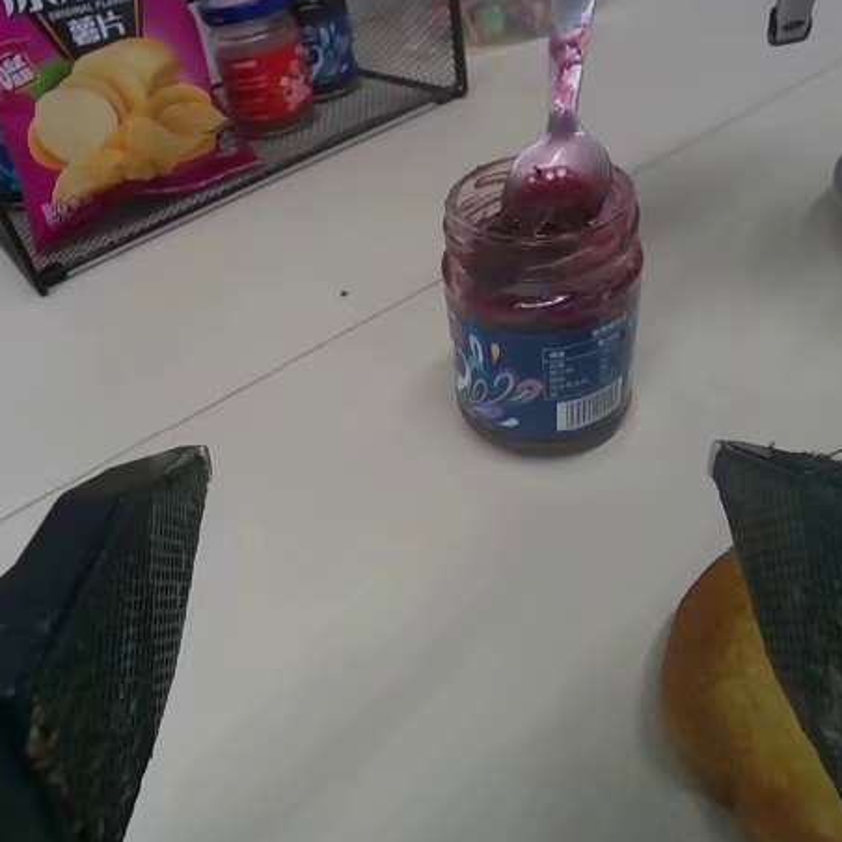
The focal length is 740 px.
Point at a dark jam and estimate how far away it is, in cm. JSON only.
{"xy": [541, 289], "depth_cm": 20.5}
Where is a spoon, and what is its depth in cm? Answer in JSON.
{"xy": [561, 177], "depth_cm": 20.0}
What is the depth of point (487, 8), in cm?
55.9
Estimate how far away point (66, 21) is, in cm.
35.1
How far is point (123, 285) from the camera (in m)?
0.375
